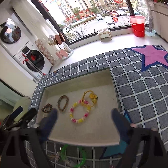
### Straight-line distance, the point at x=144, y=111 to the grey grid-pattern mat at x=151, y=90? (in millimetres) Digits only.
65

### Quick one: the point at x=122, y=151 nearer the lens than the grey grid-pattern mat at x=151, y=90?
Yes.

### Based on this photo, what's the distance between the point at x=82, y=154 and the point at x=115, y=116? (in millimetres) Digits only.
161

### Going by depth from the camera, is the point at x=57, y=95 the nearer one relative to the point at x=120, y=122?
No.

### How far is the point at x=144, y=111 from where the picture was taken? (in millimetres) Digits only.
147

